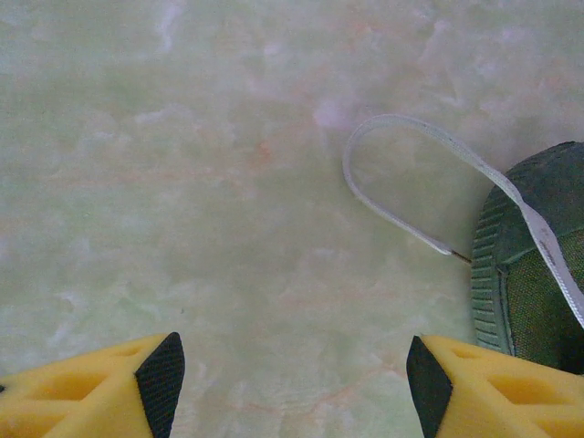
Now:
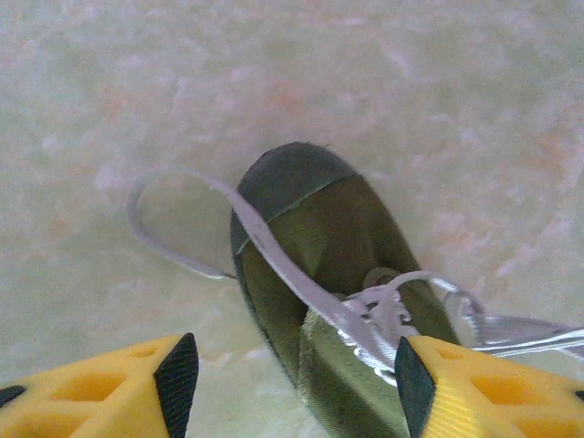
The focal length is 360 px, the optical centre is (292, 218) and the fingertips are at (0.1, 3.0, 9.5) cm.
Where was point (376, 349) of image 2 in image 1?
out of view
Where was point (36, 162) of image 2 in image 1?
[252, 70]
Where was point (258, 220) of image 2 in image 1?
[544, 225]
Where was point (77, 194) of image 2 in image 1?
[290, 122]
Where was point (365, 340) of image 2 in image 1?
out of view
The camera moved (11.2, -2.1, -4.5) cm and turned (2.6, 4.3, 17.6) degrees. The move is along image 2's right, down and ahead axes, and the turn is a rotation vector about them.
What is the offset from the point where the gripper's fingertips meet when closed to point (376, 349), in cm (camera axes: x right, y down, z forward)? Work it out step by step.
Match in image 1: out of view, so can't triangulate
Estimated depth ≈ 15.6 cm
Right of the camera = (x − centre x) × depth / focal length = (376 − 292) × 15.6 / 360 = 3.6 cm
Down from the camera = (y − centre y) × depth / focal length = (349 − 218) × 15.6 / 360 = 5.7 cm
Offset = (right, down, depth) − fingertips = (3.6, 5.7, 15.6) − (0.1, 3.0, 9.5) = (3.5, 2.7, 6.1) cm
If I closed now, would that point be between the fingertips? no
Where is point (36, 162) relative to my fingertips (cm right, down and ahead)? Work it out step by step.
Match in image 1: (252, 70)
Lens distortion: small
Without the rotation = (252, 70) rotated by (-2.6, -4.3, -17.6) degrees = (185, 109)
Parallax in x = 185 − 36 = 149 px
Pixels from centre = 185 − 292 = -107 px
Depth = (focal length × move right − pixels from centre × move ahead) / parallax = (360 × 11.2 − (-107) × (-4.5)) / 149 = (4032 − 481.5) / 149 = 3550.5 / 149 = 23.8 cm
Right of the camera ≈ -17.2 cm
Down from the camera ≈ -3.7 cm
Offset = (right, down, depth) − fingertips = (-17.2, -3.7, 23.8) − (0.1, 3.0, 9.5) = (-17.3, -6.7, 14.3) cm
If I closed now, would that point be between the fingertips? no
